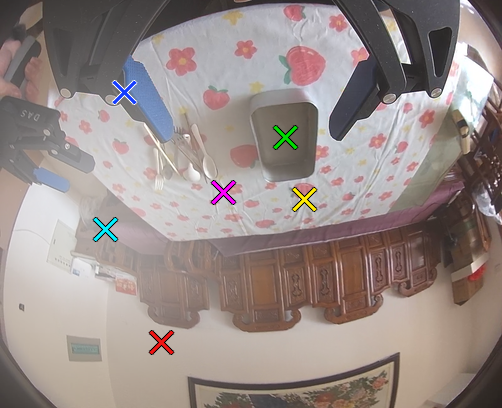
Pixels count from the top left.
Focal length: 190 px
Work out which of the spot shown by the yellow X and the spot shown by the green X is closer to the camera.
Going with the spot shown by the green X.

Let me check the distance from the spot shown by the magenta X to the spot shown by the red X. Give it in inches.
Somewhere around 64.5 in.

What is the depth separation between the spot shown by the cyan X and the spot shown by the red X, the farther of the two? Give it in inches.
About 6.4 in further away.

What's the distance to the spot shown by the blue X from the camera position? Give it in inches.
The depth is 2.4 in.

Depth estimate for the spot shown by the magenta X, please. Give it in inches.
The camera is 22.8 in from the spot shown by the magenta X.

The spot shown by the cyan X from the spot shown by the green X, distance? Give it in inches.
Roughly 51.2 in in a straight line.

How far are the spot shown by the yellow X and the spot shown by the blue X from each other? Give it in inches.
About 24.5 in.

